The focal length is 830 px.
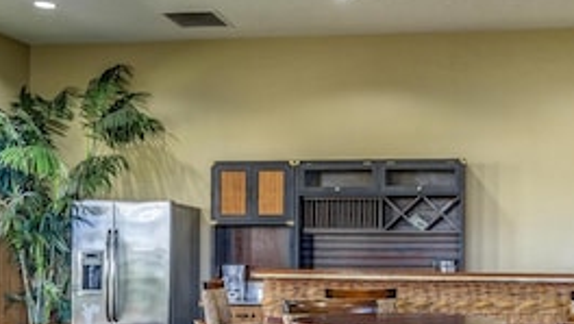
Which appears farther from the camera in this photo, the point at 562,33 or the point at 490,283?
the point at 562,33

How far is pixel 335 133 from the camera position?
741 centimetres

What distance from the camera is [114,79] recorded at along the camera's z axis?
744cm

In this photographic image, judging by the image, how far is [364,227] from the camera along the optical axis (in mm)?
6971

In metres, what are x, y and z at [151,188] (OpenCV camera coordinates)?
(-1.25, 0.24, 7.66)

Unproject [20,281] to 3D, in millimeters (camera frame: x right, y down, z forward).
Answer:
(-2357, 1060, 7388)

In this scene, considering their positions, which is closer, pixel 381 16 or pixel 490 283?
pixel 490 283

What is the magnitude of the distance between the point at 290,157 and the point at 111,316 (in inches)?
81.1

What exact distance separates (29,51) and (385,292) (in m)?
5.17

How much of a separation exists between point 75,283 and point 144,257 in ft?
2.05

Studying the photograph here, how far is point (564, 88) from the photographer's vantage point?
7.07 m

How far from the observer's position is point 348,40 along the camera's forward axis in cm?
745

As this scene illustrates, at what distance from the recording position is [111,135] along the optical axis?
7.35 metres

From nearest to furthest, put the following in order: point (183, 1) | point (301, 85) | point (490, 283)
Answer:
point (490, 283) → point (183, 1) → point (301, 85)

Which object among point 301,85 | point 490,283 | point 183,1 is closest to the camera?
point 490,283

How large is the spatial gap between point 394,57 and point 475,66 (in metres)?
0.70

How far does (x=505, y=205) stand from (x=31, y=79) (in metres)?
4.49

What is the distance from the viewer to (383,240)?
7047mm

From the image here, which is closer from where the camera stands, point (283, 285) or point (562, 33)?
point (283, 285)

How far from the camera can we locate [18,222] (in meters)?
6.73

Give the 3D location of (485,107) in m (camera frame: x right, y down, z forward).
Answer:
(1.72, -0.47, 7.19)

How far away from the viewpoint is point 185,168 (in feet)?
25.0

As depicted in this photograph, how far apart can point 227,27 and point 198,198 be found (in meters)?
1.58
